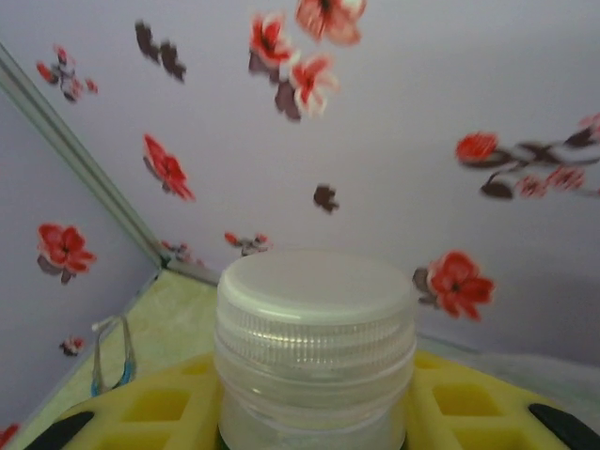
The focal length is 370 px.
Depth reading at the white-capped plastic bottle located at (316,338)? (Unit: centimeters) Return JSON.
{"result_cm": 5.7}
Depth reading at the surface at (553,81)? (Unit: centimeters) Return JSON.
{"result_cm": 22.5}
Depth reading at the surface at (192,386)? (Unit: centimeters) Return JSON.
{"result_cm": 7.2}
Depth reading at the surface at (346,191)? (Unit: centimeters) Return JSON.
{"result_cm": 38.7}
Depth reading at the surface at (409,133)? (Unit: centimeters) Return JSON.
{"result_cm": 30.2}
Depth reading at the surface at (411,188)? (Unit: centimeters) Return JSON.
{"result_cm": 34.0}
